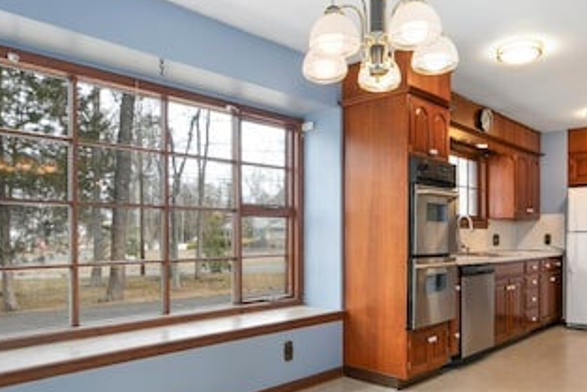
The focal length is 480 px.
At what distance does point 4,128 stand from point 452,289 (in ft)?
11.1

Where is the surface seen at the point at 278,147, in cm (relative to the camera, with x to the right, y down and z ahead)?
(-11, -39, 417)

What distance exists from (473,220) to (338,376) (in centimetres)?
289

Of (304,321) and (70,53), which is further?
(304,321)

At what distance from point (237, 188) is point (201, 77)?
869 mm

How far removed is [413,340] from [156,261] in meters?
1.98

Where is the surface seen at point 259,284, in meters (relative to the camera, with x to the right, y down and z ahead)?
(-0.27, 0.75, 3.98)

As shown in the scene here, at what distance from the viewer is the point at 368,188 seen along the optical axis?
3828mm

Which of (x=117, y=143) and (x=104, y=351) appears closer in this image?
(x=104, y=351)

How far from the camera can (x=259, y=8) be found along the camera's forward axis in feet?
10.4

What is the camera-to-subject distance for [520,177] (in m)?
5.95

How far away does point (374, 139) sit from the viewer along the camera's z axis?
3.82m

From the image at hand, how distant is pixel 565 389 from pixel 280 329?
7.22ft

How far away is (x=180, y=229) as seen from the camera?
345 centimetres

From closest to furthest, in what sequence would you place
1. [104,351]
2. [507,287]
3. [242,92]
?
[104,351]
[242,92]
[507,287]

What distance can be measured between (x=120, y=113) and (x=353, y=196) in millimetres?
1821

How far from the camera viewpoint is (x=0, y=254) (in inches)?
107

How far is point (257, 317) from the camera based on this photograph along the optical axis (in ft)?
11.6

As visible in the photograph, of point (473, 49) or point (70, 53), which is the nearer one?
point (70, 53)

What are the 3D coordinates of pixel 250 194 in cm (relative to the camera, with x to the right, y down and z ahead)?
(-33, 0, 391)

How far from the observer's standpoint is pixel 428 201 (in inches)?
147

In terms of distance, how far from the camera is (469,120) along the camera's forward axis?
500 centimetres

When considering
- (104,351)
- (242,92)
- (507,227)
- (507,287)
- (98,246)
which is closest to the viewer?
(104,351)
